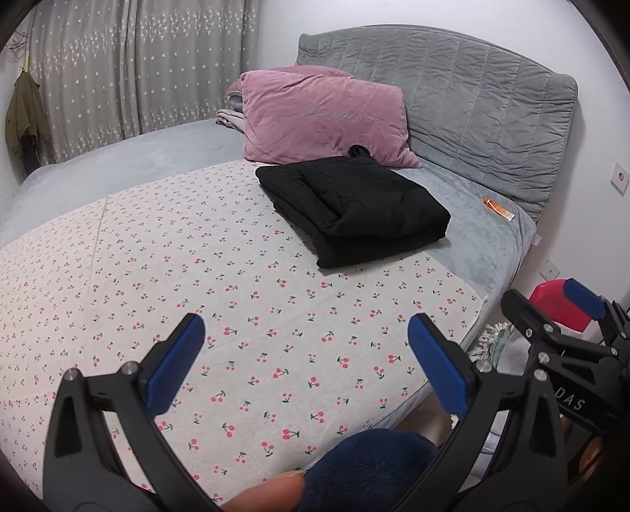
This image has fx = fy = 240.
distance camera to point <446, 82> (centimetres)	68.7
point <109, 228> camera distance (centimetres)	40.9
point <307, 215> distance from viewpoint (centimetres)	38.5
